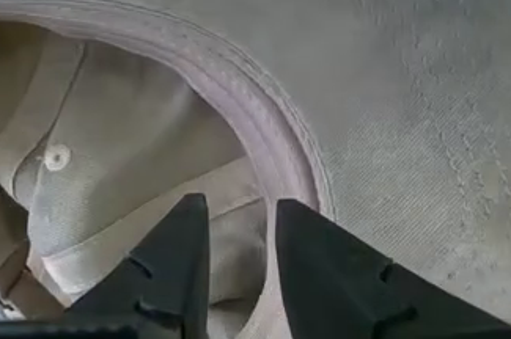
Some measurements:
(1) Current distance from fingertips to the beige hat?
Solution: 6.1 centimetres.
